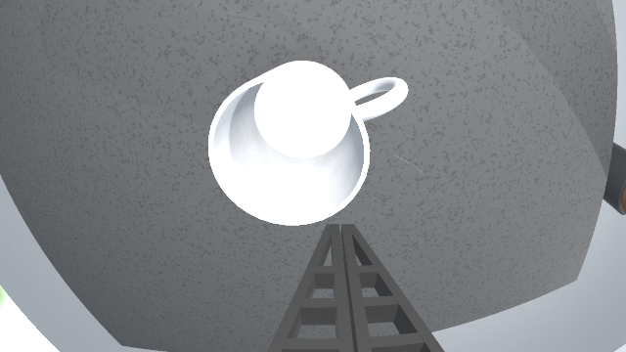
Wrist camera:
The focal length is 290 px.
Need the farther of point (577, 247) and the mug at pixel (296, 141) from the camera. Point (577, 247).
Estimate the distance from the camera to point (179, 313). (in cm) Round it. Approximately 40 centimetres.
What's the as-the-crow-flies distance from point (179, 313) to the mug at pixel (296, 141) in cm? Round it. Approximately 35 centimetres.
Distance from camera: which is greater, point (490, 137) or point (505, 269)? Point (505, 269).
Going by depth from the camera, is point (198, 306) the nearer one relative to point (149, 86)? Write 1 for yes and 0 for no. 0
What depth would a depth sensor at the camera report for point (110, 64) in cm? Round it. Approximately 24 centimetres.
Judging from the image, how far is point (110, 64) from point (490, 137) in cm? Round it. Approximately 39 centimetres.
